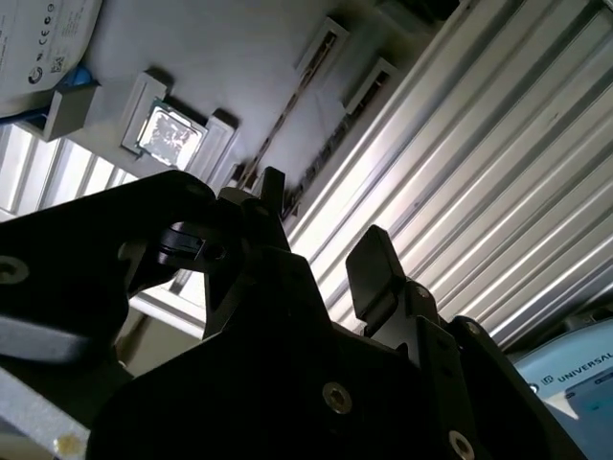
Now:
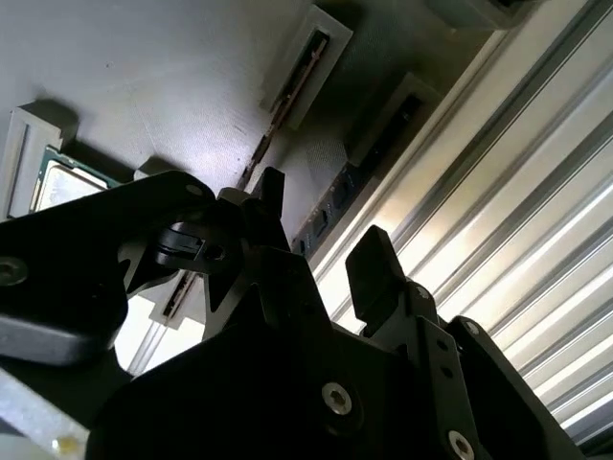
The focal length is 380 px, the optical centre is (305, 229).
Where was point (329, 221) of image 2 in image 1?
[331, 151]
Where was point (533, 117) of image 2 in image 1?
[462, 91]
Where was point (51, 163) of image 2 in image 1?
[156, 108]
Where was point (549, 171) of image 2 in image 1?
[474, 127]
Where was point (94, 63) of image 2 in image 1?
[190, 46]
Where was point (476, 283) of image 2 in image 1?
[430, 208]
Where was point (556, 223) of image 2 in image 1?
[481, 165]
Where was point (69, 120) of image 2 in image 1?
[168, 82]
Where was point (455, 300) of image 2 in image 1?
[416, 221]
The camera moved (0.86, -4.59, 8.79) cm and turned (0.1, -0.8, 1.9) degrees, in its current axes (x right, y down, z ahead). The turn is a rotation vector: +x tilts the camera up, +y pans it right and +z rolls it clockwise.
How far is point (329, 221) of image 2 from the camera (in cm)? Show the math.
Match in image 1: (331, 151)
Lens distortion: small
Without the rotation = (331, 151) rotated by (-0.1, 0.8, -1.9) degrees = (334, 151)
Disparity in y = 151 − 221 = -70 px
Pixels from centre = 151 − 229 = -78 px
Depth = (focal length × move down − pixels from centre × move ahead) ÷ disparity = (380 × (-4.59) − (-78) × 8.79) ÷ (-70) = (-1744.2 − (-685.62)) ÷ (-70) = -1058.58 ÷ (-70) = 15.1 cm
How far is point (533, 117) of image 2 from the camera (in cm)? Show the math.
Match in image 1: (462, 91)
Lens distortion: small
Without the rotation = (462, 91) rotated by (-0.1, 0.8, -1.9) degrees = (463, 86)
Disparity in x = 463 − 533 = -70 px
Pixels from centre = 463 − 305 = 158 px
Depth = (focal length × move right − pixels from centre × move ahead) ÷ disparity = (380 × 0.86 − 158 × 8.79) ÷ (-70) = (326.8 − 1388.82) ÷ (-70) = -1062.02 ÷ (-70) = 15.2 cm
